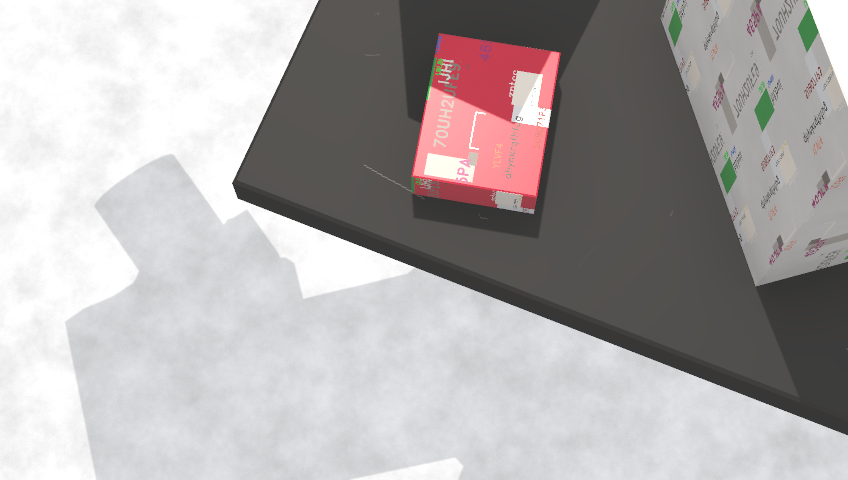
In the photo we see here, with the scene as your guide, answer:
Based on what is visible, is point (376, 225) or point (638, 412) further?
point (638, 412)

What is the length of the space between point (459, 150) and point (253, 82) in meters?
1.077

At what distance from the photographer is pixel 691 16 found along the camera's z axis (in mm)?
767

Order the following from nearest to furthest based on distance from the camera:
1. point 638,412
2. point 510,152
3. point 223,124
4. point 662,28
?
point 510,152, point 662,28, point 638,412, point 223,124

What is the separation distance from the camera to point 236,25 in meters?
1.840

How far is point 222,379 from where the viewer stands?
5.595 ft

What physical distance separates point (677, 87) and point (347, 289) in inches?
37.85

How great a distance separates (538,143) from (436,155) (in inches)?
2.09

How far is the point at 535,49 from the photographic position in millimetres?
790

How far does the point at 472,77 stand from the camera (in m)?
0.786

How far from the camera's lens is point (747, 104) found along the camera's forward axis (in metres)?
0.714

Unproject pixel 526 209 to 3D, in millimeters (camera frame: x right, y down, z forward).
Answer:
(54, -16, 786)

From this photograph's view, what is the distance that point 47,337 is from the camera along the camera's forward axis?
67.76 inches

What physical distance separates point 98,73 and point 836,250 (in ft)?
4.087

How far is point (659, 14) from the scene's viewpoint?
0.826 m

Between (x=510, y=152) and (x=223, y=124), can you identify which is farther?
(x=223, y=124)

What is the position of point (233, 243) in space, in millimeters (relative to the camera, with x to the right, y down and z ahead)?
(-223, 4, 1755)

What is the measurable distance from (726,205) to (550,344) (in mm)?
934

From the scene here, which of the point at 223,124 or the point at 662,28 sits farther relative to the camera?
the point at 223,124

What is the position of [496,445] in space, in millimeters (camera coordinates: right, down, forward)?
(81, 230, 1681)

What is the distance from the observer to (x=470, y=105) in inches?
30.74

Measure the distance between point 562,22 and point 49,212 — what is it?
1078mm

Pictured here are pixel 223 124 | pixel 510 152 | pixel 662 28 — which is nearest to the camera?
pixel 510 152
